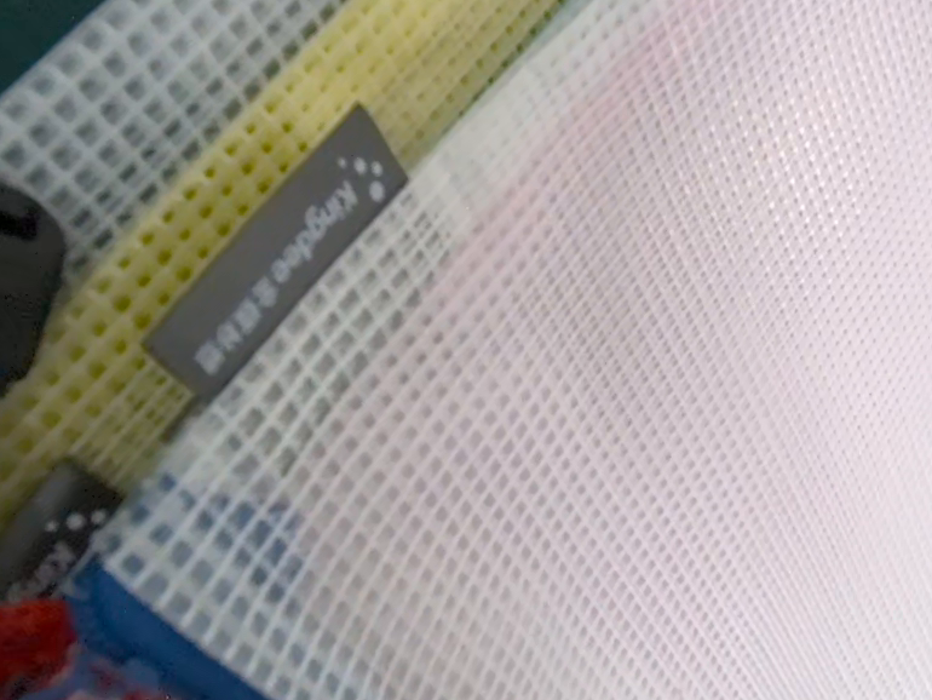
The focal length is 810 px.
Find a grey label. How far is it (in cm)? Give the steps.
Position in the image: (345, 181)
Edge pixels: (173, 374), (383, 138)
Size in pixels = √((383 − 173)² + (374 − 138)²) = 316 px
Physical size ≈ 3.5 cm
Depth = focal length × physical size / size in pixels = 810 × 3.5 / 316 = 9.0 cm
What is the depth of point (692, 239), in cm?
12.8
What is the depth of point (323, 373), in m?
0.101
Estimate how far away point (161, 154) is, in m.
0.089
